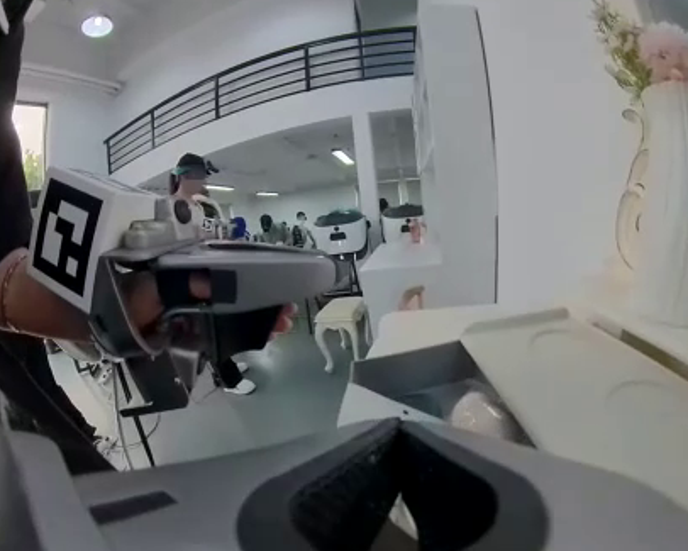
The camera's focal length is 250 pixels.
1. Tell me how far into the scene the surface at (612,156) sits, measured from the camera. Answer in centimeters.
Somewhere near 25.0 cm.
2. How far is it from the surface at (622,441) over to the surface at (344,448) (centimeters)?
Roughly 15.3 cm in a straight line.
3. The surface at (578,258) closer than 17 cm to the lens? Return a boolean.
False
